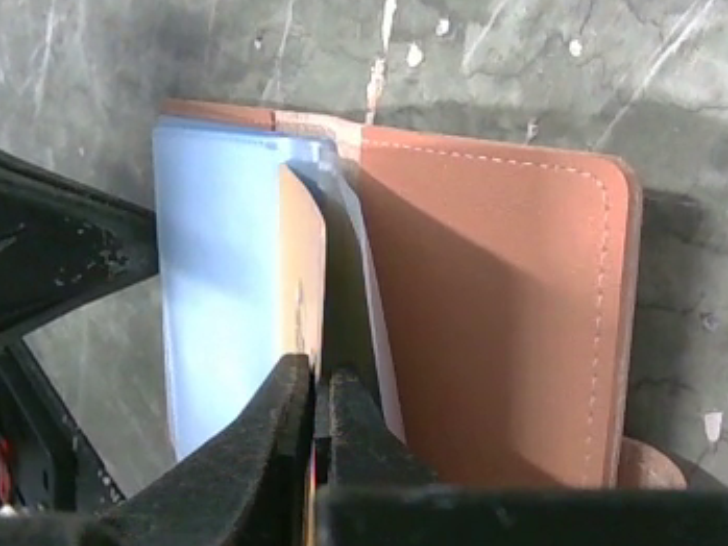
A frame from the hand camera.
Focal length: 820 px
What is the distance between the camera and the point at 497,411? about 13.7 centimeters
